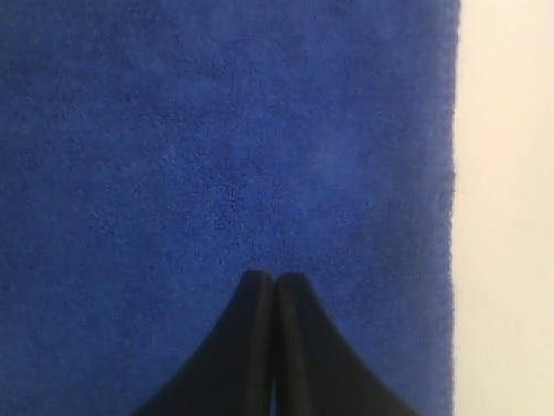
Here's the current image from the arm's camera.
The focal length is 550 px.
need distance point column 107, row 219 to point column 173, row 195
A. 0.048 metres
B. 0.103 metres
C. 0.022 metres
C. 0.022 metres
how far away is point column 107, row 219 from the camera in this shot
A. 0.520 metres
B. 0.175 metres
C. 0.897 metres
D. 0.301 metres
B. 0.175 metres
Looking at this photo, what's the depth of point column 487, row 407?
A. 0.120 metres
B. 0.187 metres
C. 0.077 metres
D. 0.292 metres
B. 0.187 metres
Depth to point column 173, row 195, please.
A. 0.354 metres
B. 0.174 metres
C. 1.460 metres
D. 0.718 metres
B. 0.174 metres
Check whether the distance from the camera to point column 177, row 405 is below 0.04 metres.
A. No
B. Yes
A. No
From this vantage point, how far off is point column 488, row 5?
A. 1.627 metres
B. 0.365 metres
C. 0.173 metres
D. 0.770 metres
C. 0.173 metres
